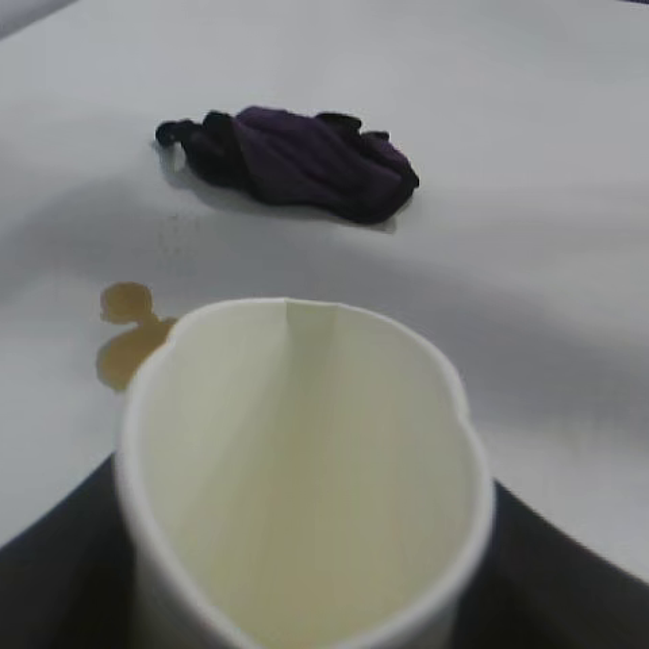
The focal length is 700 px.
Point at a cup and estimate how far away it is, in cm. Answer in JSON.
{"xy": [306, 490], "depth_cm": 13.4}
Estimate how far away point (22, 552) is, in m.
0.080
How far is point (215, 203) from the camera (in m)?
0.296
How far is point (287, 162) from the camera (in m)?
0.290
